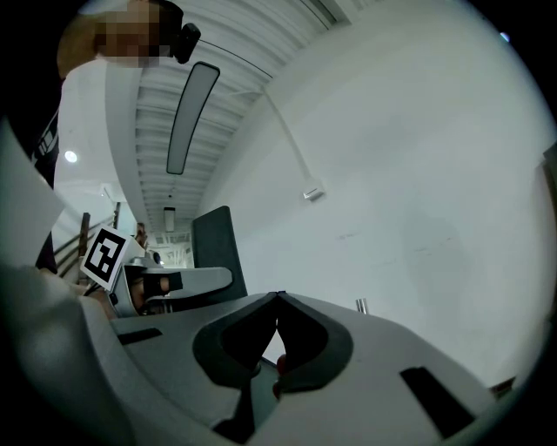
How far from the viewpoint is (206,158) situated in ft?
5.46

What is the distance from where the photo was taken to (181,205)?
2432 mm

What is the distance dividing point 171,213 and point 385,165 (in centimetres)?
289.1

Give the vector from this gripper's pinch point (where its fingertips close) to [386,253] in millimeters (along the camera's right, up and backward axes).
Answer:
(418, -63, -306)

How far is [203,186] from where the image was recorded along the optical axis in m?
2.21

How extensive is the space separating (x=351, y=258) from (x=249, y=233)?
0.80m

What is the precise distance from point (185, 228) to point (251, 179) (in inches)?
130.11

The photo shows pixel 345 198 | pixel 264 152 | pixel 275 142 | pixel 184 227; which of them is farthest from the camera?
pixel 184 227

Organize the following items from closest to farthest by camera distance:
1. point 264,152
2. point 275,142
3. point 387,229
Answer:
1. point 387,229
2. point 275,142
3. point 264,152

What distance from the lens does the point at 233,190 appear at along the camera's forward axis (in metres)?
1.33

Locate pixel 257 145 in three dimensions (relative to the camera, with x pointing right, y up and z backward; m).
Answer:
(-0.191, 0.676, -1.040)

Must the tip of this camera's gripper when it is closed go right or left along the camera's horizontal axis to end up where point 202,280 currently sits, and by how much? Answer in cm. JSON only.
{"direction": "left", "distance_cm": 8.1}

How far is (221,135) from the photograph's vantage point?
1.42 meters

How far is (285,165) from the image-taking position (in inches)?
31.35

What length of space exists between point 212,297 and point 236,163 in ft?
4.70

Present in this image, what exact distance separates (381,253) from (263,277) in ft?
2.57

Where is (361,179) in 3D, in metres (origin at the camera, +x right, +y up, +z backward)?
(0.347, 0.184, -0.486)

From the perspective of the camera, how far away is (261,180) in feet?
3.20

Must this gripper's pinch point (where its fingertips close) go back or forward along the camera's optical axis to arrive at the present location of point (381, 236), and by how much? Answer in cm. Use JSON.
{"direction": "forward", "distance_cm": 32.4}

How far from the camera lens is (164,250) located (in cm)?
342.1

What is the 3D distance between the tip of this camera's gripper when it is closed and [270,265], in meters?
0.82

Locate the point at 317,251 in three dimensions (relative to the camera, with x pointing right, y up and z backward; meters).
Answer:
(0.190, -0.139, -0.635)

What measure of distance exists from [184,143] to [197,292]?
1.46 metres

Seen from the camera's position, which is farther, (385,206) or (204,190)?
(204,190)

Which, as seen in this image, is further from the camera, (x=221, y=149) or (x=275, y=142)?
(x=221, y=149)

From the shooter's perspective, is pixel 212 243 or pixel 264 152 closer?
pixel 212 243

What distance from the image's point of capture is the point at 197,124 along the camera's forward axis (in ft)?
3.79
